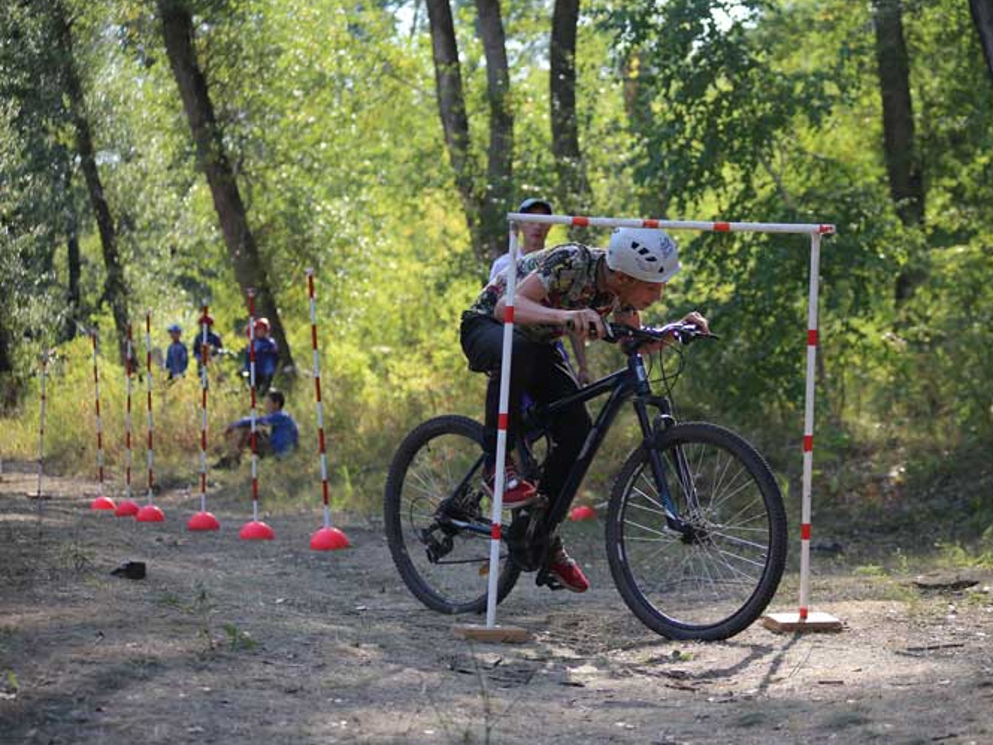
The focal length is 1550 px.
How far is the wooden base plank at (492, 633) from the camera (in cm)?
706.2
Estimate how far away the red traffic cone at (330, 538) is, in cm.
1114.1
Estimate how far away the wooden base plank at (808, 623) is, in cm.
726.2
